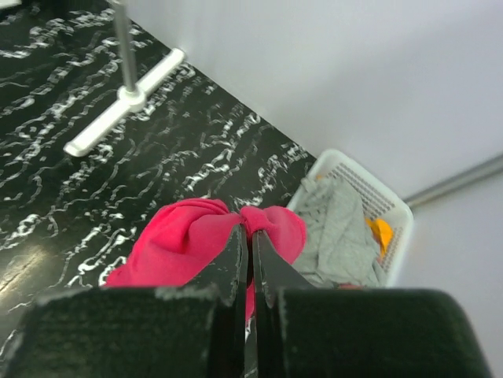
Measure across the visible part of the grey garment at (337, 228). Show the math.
Physical size ~ 21.9 cm
Endpoints: (337, 178), (339, 283)
Apparent size = sqrt((339 - 337)**2 + (283 - 178)**2) = 105 px
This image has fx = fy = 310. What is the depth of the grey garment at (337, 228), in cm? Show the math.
Distance = focal length * physical size / apparent size = 310 * 21.9 / 105 = 64.7 cm
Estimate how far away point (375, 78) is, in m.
0.56
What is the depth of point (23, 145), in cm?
59.7
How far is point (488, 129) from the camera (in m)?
0.52
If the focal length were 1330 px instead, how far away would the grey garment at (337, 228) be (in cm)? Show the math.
Distance = focal length * physical size / apparent size = 1330 * 21.9 / 105 = 277.4 cm
